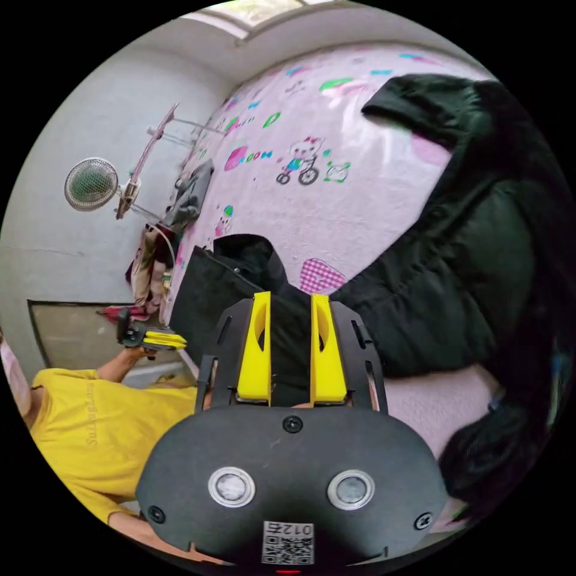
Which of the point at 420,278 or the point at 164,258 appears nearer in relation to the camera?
the point at 420,278

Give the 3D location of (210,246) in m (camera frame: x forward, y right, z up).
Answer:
(0.675, -0.349, 0.211)

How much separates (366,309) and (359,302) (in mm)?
21

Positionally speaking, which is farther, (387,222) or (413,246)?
(387,222)

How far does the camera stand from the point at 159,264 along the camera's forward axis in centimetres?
101.4

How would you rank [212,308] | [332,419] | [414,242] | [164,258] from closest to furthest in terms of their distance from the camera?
[332,419] < [414,242] < [212,308] < [164,258]

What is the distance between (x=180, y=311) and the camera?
0.650m

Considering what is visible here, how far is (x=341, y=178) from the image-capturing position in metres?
0.355

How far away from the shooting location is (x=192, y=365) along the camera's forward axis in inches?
28.62

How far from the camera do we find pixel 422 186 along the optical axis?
0.245 metres

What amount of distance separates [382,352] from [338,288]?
0.159 meters

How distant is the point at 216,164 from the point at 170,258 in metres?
0.679

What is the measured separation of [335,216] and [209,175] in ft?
2.765

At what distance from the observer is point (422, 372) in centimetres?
20.7

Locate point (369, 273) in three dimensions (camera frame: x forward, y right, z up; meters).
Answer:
(0.304, 0.157, 0.040)

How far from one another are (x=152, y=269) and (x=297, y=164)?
4.026 ft

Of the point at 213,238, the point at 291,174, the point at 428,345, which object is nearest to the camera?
the point at 428,345

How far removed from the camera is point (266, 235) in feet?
1.592

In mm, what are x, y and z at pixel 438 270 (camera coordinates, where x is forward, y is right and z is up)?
(205, 240, 38)

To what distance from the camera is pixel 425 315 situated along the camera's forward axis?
21.3 centimetres

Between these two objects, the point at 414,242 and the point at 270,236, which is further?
the point at 270,236

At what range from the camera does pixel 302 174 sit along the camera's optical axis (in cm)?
42.3

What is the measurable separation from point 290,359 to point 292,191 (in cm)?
45.6
